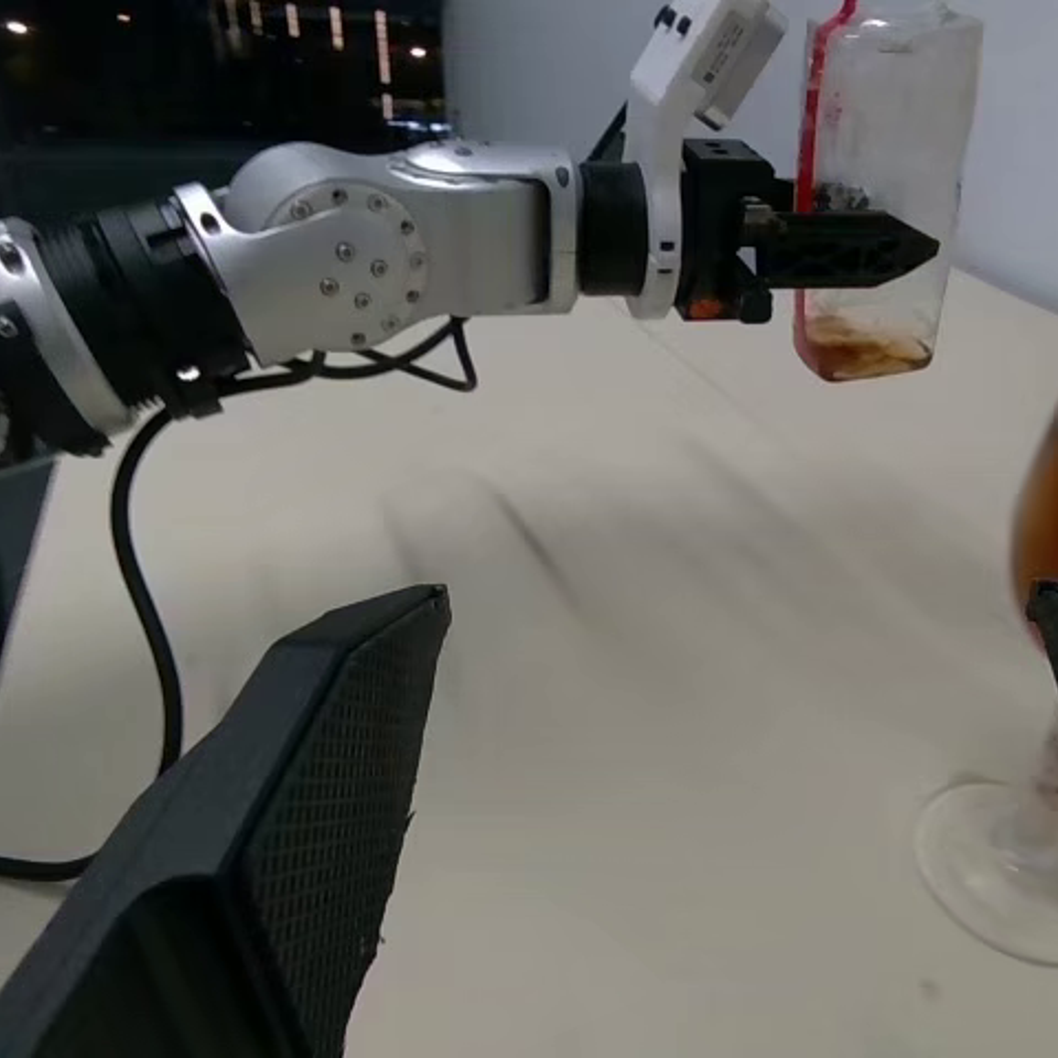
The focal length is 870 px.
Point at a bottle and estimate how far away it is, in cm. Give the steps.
Location: (893, 65)
Edges: (799, 182), (959, 197)
Size in the image = √((959 - 799)² + (197 - 182)²) = 161 px
True size ≈ 6.0 cm
Distance = focal length × true size / size in the image = 870 × 6.0 / 161 = 32.4 cm
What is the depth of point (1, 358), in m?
0.237
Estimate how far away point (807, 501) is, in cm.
44.9
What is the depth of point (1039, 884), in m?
0.260
